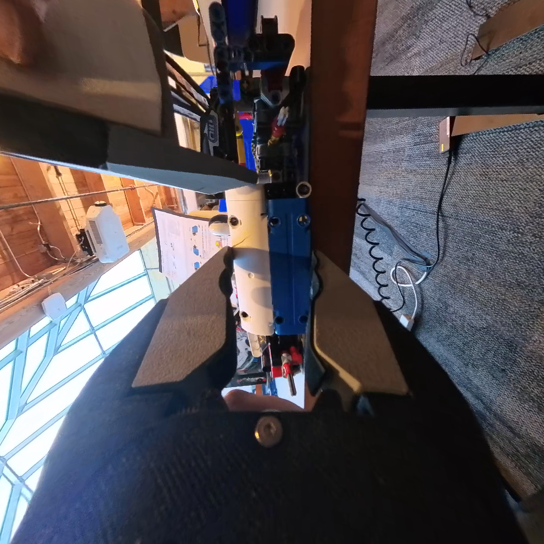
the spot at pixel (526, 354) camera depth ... 61.8 centimetres.
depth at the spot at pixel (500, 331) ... 68.0 centimetres.
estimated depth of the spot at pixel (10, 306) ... 216.1 centimetres.
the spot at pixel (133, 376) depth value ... 6.4 centimetres.
